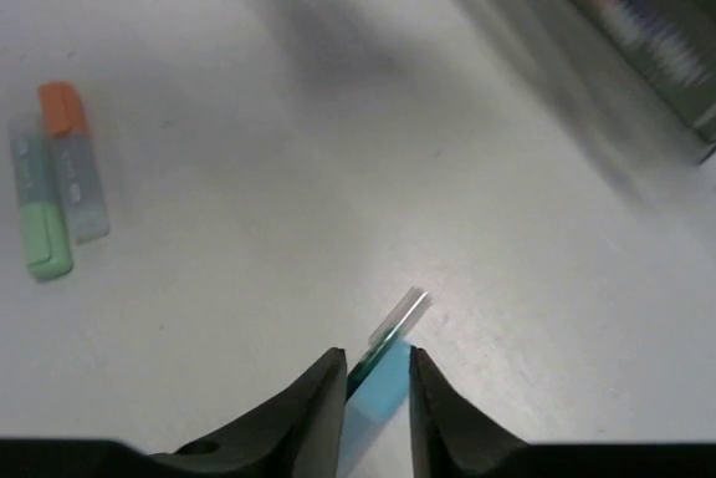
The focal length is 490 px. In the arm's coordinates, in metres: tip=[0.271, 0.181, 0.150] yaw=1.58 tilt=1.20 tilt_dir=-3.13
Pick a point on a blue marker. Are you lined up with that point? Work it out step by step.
Blue marker: pixel (388, 371)
Spot straight below the gripper: (388, 405)
Gap right in the picture ≈ 0.000 m
Gap up in the picture ≈ 0.018 m
Picture right, in the arm's axes = (cos(yaw), sin(yaw)) = (cos(1.58), sin(1.58)) = (-0.009, 1.000)
Picture up, in the arm's axes = (-sin(yaw), cos(yaw)) = (-1.000, -0.009)
Move = gap right · picture right + gap up · picture up = 0.000 · (-0.009, 1.000) + 0.018 · (-1.000, -0.009) = (-0.018, 0.000) m
New position = tip + move = (0.271, 0.181) + (-0.018, 0.000) = (0.253, 0.181) m
Distance to move = √((-0.018)² + 0.000²) = 0.018 m
Lined up (within 0.02 m)? 0.018 < 0.02, so yes
